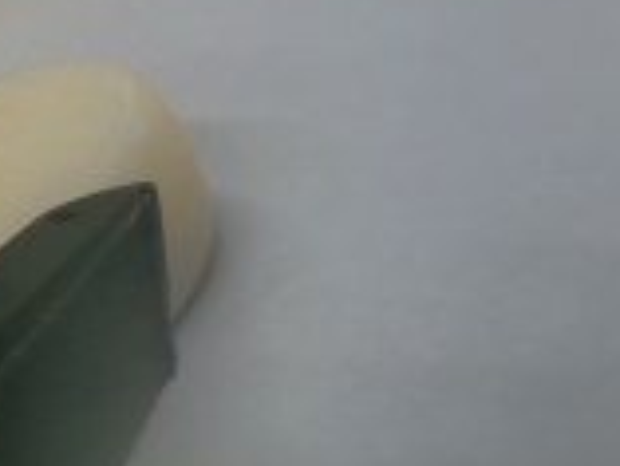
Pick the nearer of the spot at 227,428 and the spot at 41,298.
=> The spot at 41,298
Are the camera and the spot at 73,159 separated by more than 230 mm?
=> Nope
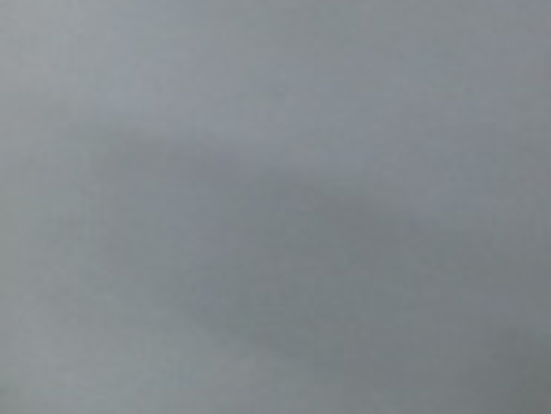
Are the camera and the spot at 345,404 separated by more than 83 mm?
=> Yep
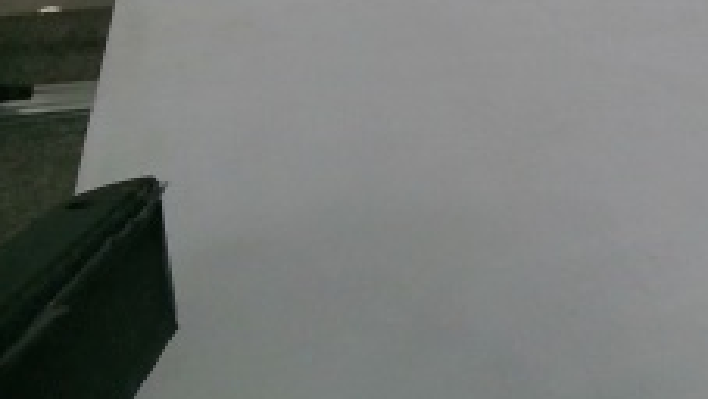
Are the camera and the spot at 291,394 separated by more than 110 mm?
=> Yep
